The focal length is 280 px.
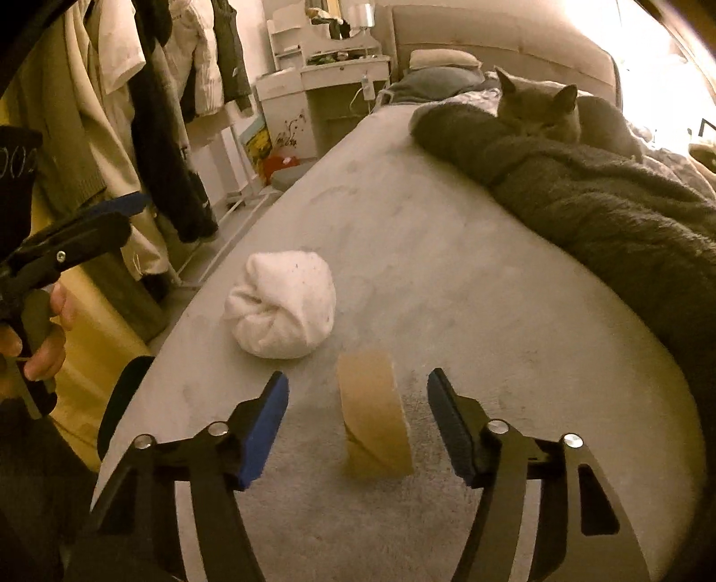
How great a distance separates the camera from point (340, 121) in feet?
4.721

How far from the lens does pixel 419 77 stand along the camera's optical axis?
82.1 cm

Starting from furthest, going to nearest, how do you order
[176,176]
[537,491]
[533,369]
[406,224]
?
1. [176,176]
2. [406,224]
3. [533,369]
4. [537,491]

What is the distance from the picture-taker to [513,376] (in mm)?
125

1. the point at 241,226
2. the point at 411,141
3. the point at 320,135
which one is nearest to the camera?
the point at 411,141

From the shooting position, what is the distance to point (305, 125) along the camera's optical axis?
1.356 metres

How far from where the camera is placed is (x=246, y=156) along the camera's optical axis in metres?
1.199

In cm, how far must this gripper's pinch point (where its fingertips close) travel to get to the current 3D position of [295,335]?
3.7

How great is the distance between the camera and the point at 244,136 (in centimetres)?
120.4

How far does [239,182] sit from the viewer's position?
49.96 inches

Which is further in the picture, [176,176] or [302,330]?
[176,176]

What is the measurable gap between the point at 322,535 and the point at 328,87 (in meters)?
1.778

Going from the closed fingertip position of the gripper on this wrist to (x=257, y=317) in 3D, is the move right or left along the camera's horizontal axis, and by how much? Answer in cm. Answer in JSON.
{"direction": "left", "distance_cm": 5.3}

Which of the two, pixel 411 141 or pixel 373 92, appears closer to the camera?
pixel 411 141

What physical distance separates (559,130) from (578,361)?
25.3cm

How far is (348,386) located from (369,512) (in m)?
0.059

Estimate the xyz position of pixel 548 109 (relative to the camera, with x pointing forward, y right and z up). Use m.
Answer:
(0.188, 0.208, 0.209)

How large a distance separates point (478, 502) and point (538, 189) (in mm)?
249

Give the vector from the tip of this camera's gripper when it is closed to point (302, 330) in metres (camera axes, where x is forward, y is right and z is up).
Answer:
(0.000, -0.028, 0.023)

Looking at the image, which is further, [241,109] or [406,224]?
[241,109]

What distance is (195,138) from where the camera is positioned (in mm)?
869

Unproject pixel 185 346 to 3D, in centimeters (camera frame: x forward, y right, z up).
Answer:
(17.2, -12.6, -3.3)

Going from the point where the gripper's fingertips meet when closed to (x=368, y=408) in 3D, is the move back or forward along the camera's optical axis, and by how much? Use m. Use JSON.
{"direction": "back", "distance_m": 0.038}

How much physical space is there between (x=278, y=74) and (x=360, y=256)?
160.5 cm

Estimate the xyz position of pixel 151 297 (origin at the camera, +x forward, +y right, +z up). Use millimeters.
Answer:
(729, -686, 12)

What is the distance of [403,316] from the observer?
16.3 cm

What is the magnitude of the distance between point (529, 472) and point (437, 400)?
0.047 m
